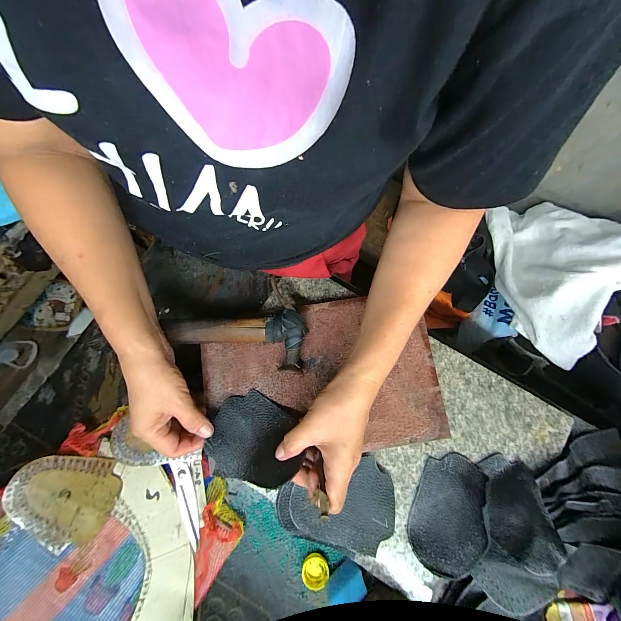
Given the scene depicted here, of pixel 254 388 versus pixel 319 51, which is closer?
pixel 319 51

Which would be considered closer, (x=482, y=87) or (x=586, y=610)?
(x=482, y=87)

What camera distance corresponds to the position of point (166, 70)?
156 millimetres

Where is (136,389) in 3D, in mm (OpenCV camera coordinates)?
(-168, 76, 278)

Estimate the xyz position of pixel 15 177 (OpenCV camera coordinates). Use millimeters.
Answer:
(-251, -113, 245)

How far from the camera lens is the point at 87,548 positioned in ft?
1.003

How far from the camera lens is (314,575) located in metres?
0.331

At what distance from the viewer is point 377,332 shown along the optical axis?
28.2 cm

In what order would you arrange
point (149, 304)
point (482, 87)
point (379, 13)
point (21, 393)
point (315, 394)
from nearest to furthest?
1. point (379, 13)
2. point (482, 87)
3. point (149, 304)
4. point (315, 394)
5. point (21, 393)

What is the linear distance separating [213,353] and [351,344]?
6.70 inches

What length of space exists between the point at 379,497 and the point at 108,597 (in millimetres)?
304

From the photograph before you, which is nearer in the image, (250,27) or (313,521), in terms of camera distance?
(250,27)

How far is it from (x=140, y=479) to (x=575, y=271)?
0.730m

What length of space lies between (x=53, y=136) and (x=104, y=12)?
0.163 metres

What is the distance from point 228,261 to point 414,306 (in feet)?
0.680

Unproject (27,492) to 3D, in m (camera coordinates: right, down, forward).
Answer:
(-0.301, 0.194, 0.306)

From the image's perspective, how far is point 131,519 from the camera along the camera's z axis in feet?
1.057

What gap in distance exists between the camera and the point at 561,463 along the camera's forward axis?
335 mm

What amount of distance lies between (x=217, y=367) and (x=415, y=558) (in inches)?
12.26

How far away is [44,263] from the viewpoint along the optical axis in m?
0.588

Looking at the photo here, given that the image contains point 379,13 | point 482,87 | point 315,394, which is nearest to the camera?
point 379,13

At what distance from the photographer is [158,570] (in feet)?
1.044

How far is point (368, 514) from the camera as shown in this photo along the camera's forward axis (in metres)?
0.321
